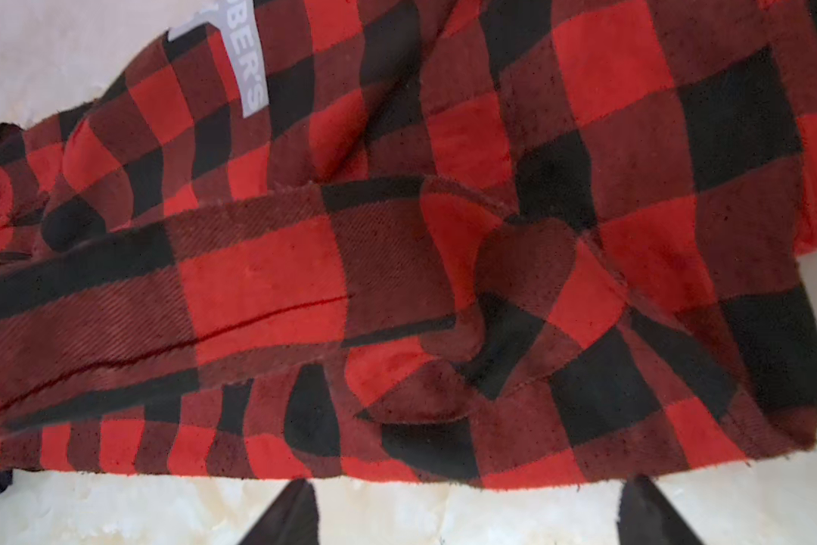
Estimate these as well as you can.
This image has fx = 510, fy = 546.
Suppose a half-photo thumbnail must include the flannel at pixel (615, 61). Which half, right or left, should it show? right
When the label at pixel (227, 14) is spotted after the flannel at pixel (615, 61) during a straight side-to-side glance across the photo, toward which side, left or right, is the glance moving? left
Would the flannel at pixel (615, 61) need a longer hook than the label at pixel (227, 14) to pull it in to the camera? no
